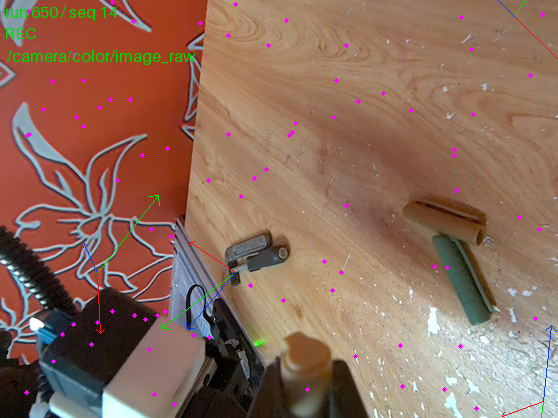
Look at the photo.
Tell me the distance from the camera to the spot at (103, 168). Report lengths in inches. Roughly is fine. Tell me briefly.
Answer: Somewhere near 24 inches.
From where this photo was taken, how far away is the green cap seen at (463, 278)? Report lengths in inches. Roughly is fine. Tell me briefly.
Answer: About 9 inches.
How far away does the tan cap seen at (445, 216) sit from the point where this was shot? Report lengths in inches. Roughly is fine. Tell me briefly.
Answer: It's roughly 9 inches from the lens.
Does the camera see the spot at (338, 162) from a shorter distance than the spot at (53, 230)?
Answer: Yes.
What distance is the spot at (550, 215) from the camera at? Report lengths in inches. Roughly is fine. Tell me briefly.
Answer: Looks like 7 inches.
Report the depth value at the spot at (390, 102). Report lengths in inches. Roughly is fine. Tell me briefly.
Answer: Maybe 10 inches.
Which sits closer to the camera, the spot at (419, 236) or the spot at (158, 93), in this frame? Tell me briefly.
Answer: The spot at (419, 236), I think.
